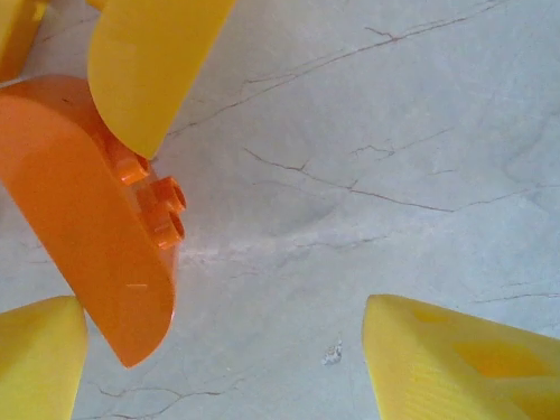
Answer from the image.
What move in the plane at right angles to the fingers makes the tool tip face the orange brick at pixel 82,220 head-on?

2.6 cm to the left; 2.6 cm up.

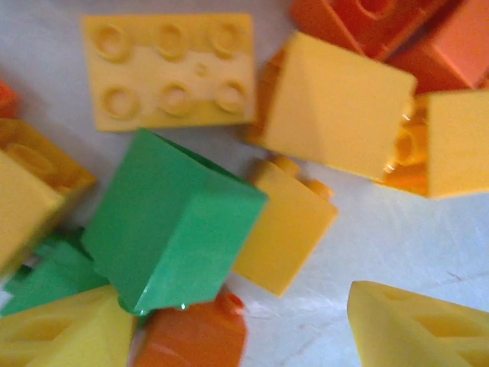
What move in the plane at right angles to the fingers makes the tool tip face the yellow six-stud plate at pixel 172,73 head-on?

2.0 cm to the left; 6.3 cm up.

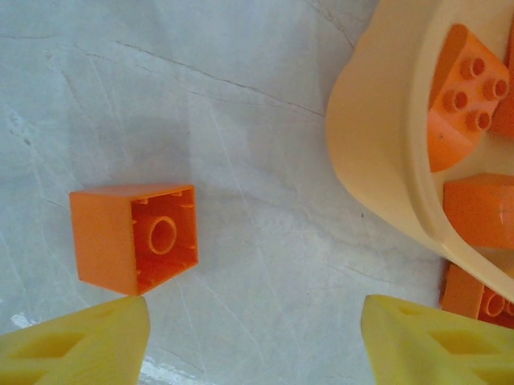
What move in the plane at right angles to the fingers makes the tool tip face the orange lego at pixel 135,236 head-on?

3.9 cm to the left; 1.4 cm up.

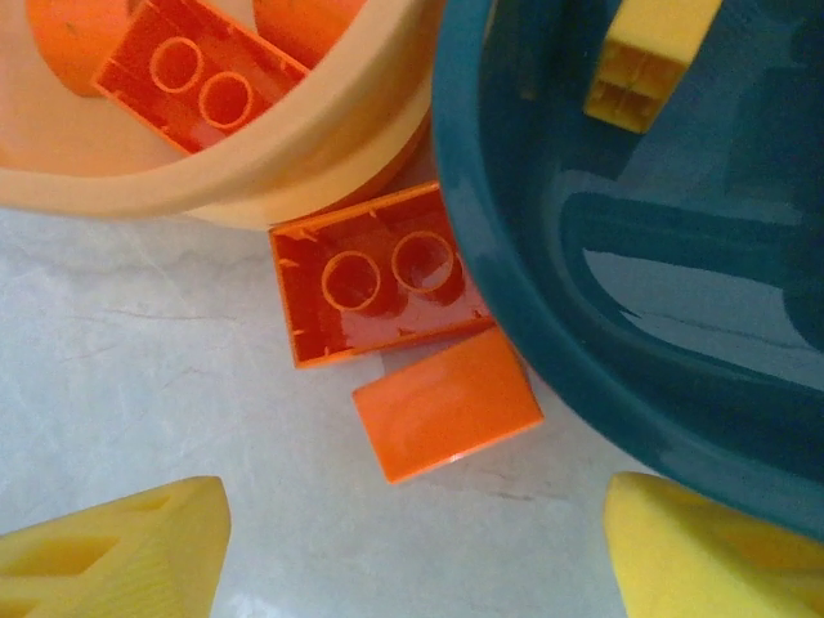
What move in the plane at right angles to the fingers makes the tool tip face the shallow orange-yellow plastic tub at pixel 258,174 head-on?

2.2 cm to the left; 5.9 cm up.

